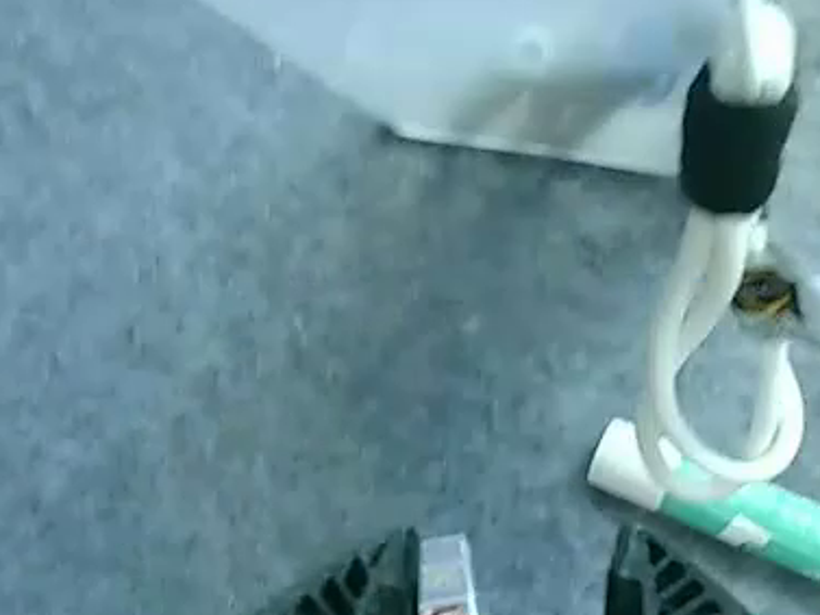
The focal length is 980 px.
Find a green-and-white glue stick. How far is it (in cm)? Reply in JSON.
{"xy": [818, 542], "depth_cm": 25.9}
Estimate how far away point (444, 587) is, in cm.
26.2
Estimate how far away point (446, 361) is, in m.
0.311
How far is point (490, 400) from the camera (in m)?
0.303
